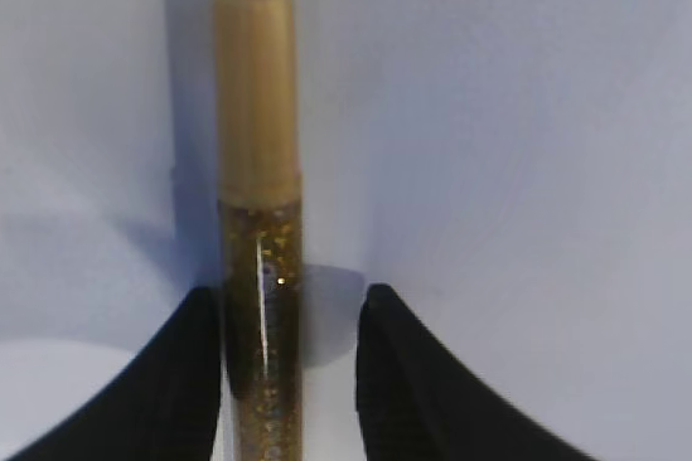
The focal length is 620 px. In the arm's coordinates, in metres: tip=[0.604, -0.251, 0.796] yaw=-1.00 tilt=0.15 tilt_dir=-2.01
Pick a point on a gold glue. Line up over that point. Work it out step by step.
Gold glue: at (256, 212)
Going straight down, the gripper lands at: (285, 305)
Error right in the picture ≈ -0.005 m
Error up in the picture ≈ 0.026 m
Picture right, in the arm's axes = (cos(yaw), sin(yaw)) = (cos(-1.00), sin(-1.00)) = (0.540, -0.841)
Picture up, in the arm's axes = (-sin(yaw), cos(yaw)) = (0.841, 0.540)
Move = error right × picture right + error up × picture up = -0.005 × (0.540, -0.841) + 0.026 × (0.841, 0.540) = (0.019, 0.018) m
Target = tip + move = (0.604, -0.251) + (0.019, 0.018) = (0.623, -0.233) m
Distance to move = √(0.019² + 0.018²) = 0.026 m
Lined up already (within 0.02 m)? 0.026 ≥ 0.02, so no
